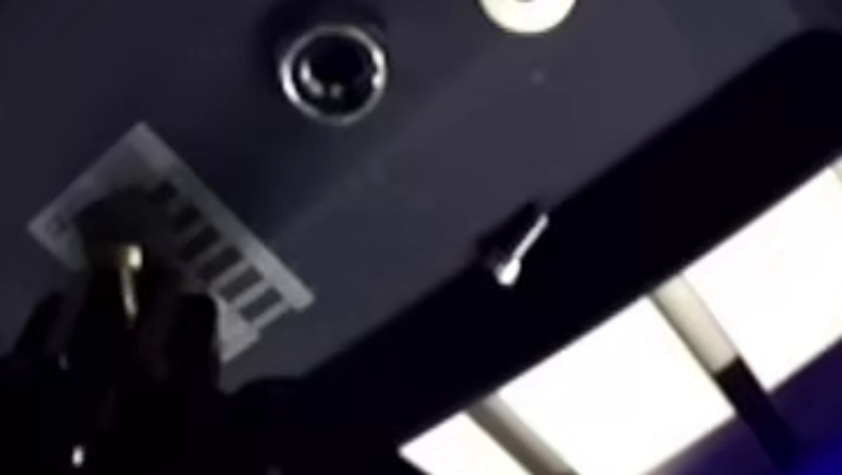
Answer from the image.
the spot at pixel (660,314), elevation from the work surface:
0.0 cm
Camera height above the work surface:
15.7 cm
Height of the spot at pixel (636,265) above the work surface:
2.6 cm
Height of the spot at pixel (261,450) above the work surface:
6.7 cm
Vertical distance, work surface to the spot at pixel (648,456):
0.0 cm
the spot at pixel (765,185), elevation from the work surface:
2.8 cm
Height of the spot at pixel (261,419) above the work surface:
6.3 cm
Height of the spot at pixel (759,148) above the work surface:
2.0 cm
